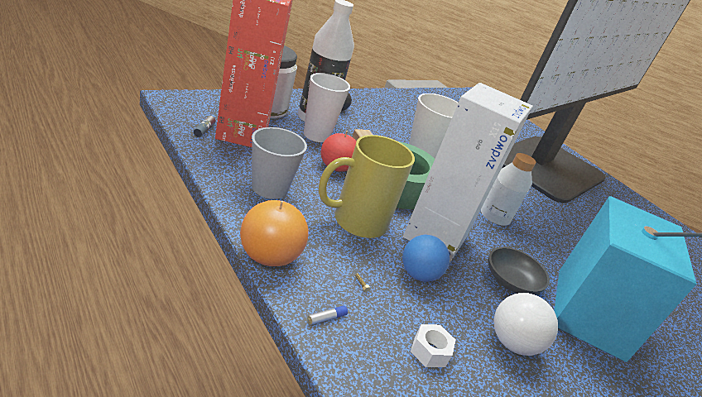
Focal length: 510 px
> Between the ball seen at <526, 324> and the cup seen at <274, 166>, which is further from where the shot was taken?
the cup
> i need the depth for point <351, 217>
65.4 cm
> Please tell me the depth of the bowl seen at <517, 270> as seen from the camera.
68.7 cm
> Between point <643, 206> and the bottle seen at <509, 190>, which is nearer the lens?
the bottle seen at <509, 190>
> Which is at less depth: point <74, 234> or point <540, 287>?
point <540, 287>
